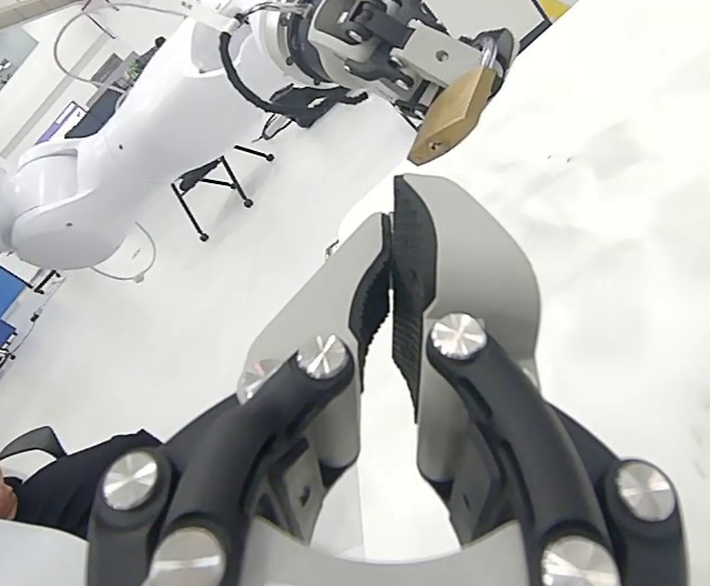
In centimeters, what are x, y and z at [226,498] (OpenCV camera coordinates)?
(-1.5, 2.5, 6.7)

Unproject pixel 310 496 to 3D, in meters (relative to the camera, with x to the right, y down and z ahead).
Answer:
(-0.007, 0.032, 0.088)

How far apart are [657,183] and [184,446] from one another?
0.336 m

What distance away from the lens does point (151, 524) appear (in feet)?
0.231

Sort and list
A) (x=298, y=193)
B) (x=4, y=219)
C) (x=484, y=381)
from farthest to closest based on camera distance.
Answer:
(x=298, y=193) → (x=4, y=219) → (x=484, y=381)

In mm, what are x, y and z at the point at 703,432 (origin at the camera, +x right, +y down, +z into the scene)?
(151, 60, 233)

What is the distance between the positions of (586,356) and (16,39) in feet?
20.924

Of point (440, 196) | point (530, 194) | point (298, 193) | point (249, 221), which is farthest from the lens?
point (249, 221)

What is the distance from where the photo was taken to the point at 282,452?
0.077 meters

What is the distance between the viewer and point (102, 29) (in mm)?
5029

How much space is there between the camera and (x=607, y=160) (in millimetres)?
369

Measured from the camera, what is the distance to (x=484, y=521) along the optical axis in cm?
8.3

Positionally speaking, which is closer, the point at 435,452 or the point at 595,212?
the point at 435,452

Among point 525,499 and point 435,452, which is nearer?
point 525,499

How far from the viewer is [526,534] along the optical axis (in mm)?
66

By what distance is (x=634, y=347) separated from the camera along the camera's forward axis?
0.914 feet

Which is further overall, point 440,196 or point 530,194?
point 530,194

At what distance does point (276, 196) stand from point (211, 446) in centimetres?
346.0

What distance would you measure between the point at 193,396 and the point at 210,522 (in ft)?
8.838

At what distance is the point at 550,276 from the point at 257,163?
4.066 m

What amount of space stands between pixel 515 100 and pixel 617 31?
0.357 feet

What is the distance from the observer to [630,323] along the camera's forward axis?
287 mm

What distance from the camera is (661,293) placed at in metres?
0.282
